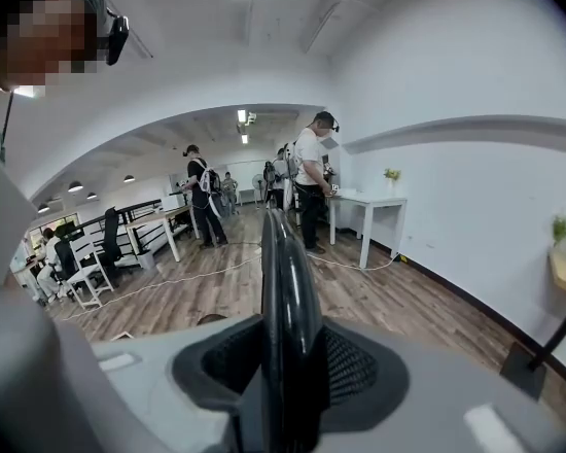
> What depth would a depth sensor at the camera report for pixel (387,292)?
Around 1.17 metres.
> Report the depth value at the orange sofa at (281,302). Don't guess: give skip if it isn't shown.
skip
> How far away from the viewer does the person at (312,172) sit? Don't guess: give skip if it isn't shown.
Around 1.64 metres.
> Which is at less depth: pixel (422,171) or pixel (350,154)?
Pixel (422,171).
